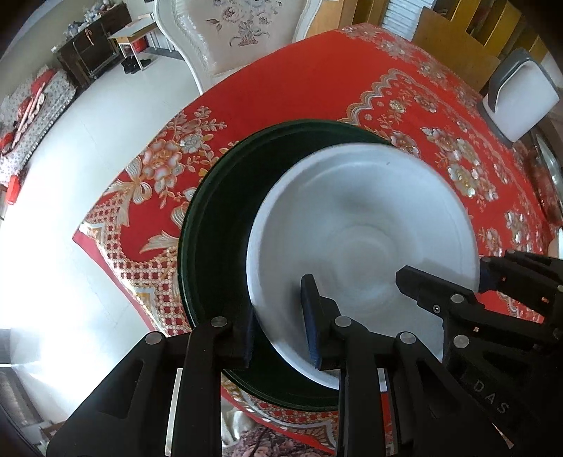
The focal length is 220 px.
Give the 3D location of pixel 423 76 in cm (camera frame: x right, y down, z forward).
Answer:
(29.3, -31.4, 28.3)

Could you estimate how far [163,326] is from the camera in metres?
0.159

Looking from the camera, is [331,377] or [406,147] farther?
[406,147]

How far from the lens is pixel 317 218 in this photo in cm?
12.4

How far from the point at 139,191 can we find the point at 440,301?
10.40 inches

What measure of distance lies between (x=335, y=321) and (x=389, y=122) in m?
0.261

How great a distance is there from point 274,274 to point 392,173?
0.088m

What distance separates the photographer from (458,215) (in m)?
0.095

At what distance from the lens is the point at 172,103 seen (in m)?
1.200

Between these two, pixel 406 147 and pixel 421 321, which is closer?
pixel 421 321

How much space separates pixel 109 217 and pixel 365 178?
245 mm

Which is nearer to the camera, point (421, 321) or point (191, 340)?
point (191, 340)

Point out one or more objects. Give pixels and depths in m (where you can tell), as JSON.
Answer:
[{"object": "larger dark green plate", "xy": [218, 225]}, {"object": "red floral tablecloth", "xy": [302, 84], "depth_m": 0.243}, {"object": "white bowl", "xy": [362, 225], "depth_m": 0.134}, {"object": "white upholstered chair", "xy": [239, 31]}]

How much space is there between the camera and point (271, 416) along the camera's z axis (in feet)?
0.456

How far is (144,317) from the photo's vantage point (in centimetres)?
17.6

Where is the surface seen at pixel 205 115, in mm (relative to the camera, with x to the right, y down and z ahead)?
(-88, -137, 223)

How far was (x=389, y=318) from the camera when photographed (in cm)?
11.9

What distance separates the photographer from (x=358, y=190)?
4.80 inches
